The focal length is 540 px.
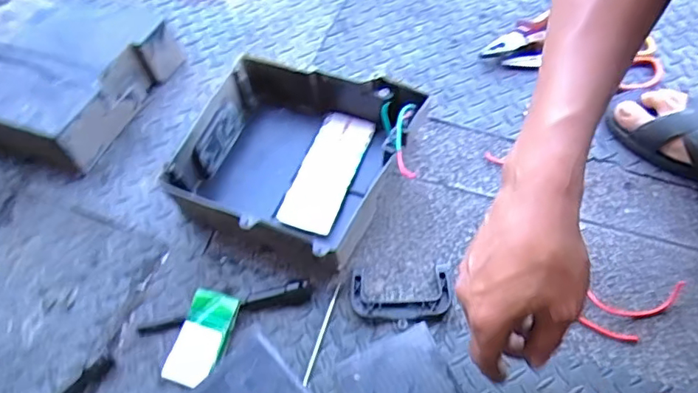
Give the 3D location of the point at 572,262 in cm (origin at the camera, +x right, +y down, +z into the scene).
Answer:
(14.0, 4.1, 33.9)

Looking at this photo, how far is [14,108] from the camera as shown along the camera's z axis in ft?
2.240

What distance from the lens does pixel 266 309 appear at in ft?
2.038

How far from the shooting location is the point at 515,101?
0.716m

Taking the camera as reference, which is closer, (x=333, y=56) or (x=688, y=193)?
(x=688, y=193)

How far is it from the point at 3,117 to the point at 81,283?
0.232 meters

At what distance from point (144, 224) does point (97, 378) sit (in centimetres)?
19.0

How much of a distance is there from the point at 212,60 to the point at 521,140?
0.595 m

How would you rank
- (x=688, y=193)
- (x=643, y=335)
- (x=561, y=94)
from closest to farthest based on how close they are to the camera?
(x=561, y=94)
(x=643, y=335)
(x=688, y=193)

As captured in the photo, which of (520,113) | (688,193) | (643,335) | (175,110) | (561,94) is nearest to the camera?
(561,94)

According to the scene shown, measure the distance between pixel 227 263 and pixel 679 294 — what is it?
1.667 ft

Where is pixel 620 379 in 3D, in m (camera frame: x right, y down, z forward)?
(0.278, 0.187, 0.556)

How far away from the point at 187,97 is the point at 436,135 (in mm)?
367

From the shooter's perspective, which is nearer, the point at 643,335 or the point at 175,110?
the point at 643,335

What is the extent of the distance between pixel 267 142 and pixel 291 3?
272 mm

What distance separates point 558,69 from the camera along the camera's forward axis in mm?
344

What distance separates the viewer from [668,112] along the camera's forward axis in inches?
25.20

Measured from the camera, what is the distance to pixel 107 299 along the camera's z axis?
64.7cm

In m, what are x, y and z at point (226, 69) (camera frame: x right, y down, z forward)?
(-0.184, -0.191, 0.818)

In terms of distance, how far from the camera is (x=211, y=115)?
67.6cm

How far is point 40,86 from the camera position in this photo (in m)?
0.704

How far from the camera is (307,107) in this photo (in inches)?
29.19

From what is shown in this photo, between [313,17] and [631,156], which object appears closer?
[631,156]
